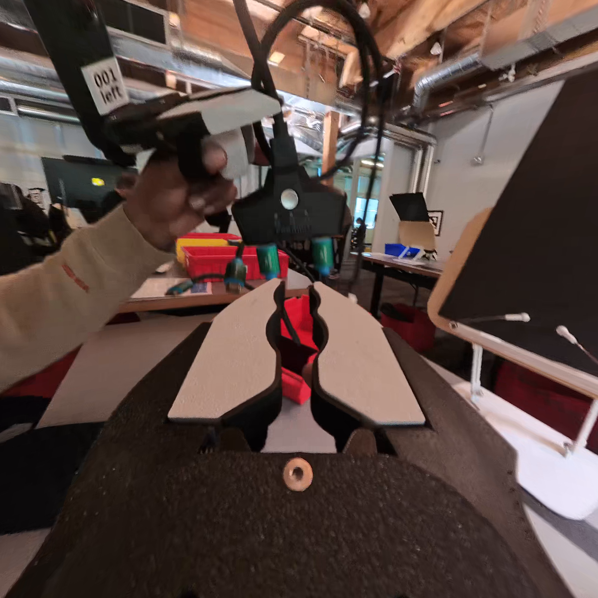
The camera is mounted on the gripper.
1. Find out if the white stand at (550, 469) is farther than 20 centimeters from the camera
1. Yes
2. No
1.
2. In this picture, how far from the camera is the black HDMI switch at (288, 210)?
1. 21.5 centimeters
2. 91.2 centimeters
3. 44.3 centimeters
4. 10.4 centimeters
1.
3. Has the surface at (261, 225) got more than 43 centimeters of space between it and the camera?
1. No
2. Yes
1.
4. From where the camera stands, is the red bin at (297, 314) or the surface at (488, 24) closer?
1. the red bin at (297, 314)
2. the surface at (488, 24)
1.
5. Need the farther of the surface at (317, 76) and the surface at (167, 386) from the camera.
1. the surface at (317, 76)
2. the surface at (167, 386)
1.
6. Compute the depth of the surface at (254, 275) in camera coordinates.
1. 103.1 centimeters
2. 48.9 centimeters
1.
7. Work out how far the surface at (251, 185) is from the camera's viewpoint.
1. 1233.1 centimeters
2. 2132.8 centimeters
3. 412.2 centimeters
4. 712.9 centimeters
3.
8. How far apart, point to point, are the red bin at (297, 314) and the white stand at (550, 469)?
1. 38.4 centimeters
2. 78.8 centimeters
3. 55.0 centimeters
3.
